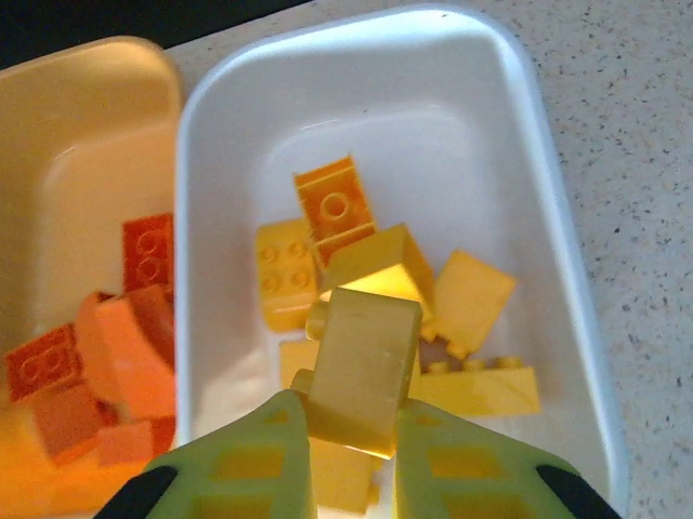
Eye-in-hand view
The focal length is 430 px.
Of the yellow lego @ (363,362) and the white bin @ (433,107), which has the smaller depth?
the yellow lego
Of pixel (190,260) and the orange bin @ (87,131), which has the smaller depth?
pixel (190,260)
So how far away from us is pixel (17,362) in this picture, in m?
0.248 m
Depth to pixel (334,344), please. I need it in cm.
8.9 cm
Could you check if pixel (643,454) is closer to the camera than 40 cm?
yes
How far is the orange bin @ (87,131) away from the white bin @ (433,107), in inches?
8.9 in
